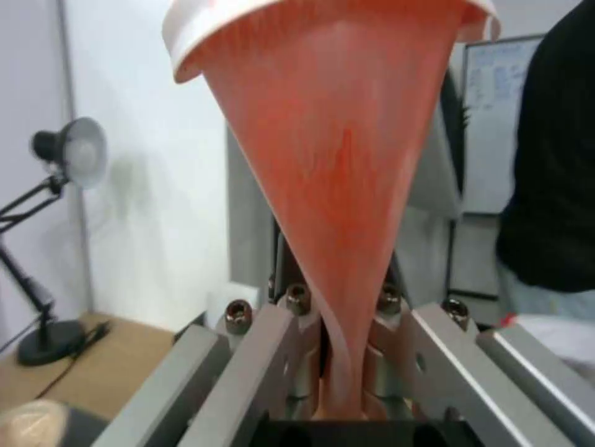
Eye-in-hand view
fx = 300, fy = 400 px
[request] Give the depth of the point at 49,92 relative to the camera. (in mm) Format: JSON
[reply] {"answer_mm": 869}
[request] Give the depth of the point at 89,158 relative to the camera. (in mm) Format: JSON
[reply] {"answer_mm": 702}
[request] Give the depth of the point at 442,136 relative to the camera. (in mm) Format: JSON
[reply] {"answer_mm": 1403}
